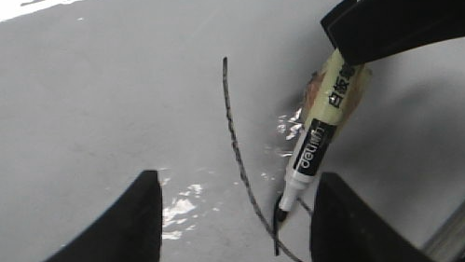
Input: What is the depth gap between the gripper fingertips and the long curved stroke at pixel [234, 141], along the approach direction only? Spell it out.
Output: Twelve centimetres
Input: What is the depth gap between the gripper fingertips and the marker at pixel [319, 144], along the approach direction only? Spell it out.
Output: Ten centimetres
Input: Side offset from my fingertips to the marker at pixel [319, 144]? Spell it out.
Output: Four centimetres right
